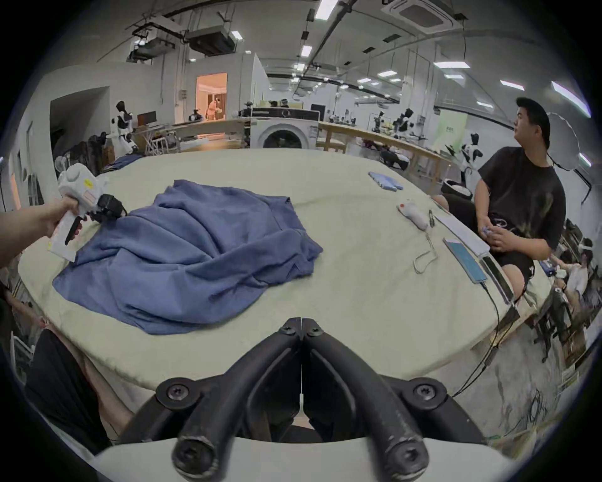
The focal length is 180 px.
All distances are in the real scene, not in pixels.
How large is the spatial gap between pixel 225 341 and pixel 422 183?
4262mm

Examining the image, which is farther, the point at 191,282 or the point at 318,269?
the point at 318,269

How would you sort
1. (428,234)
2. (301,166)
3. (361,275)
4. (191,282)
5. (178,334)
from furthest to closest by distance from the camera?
(301,166), (428,234), (361,275), (191,282), (178,334)

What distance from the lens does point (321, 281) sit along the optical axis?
0.253 meters

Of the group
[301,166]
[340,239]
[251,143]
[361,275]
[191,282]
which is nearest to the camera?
[191,282]

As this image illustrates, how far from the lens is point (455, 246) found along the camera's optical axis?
367 mm

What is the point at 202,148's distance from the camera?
5.231ft

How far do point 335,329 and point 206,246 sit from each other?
23.2 centimetres

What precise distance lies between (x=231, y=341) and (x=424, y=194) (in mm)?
898

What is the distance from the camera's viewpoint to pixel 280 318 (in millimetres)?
202

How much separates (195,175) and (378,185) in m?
0.693

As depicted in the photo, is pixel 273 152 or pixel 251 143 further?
pixel 251 143

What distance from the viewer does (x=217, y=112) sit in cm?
461.0

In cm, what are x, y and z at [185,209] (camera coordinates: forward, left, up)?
(32.3, 24.4, 6.6)

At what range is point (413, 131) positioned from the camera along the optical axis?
306.6 cm

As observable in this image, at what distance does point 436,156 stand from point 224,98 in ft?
20.536

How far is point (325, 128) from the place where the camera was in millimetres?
1367

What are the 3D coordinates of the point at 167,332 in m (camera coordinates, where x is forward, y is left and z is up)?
(0.156, 0.161, -0.110)

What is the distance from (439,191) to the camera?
2946mm

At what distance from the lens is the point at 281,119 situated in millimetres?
1259

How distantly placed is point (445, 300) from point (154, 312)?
0.448 metres

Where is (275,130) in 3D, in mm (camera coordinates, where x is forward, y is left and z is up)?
(1320, 220, 944)

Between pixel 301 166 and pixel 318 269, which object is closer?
pixel 318 269
